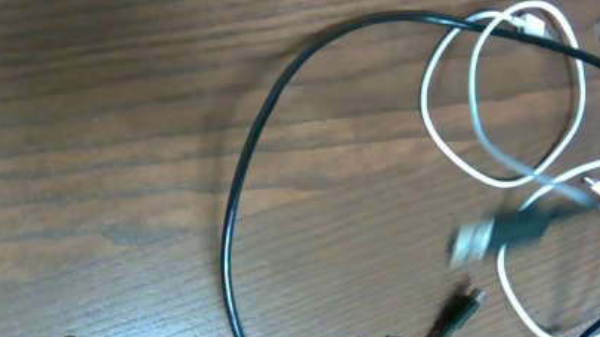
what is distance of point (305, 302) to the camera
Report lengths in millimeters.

238 mm

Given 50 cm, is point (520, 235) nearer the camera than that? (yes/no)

yes

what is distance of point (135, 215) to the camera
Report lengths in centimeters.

20.9 cm

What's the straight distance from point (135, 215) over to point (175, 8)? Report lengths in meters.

0.098 m

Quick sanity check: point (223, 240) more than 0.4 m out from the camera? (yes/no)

no

